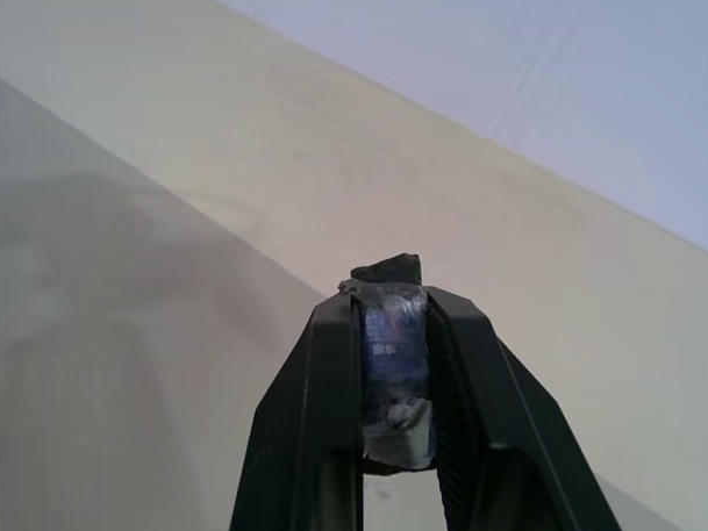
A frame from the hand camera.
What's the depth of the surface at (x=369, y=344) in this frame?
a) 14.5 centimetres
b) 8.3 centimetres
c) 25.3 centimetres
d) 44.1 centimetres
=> b
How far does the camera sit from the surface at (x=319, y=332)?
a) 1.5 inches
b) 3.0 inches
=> b
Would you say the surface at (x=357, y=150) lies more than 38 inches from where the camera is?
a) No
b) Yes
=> a
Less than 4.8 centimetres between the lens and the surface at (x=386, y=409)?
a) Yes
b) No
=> b
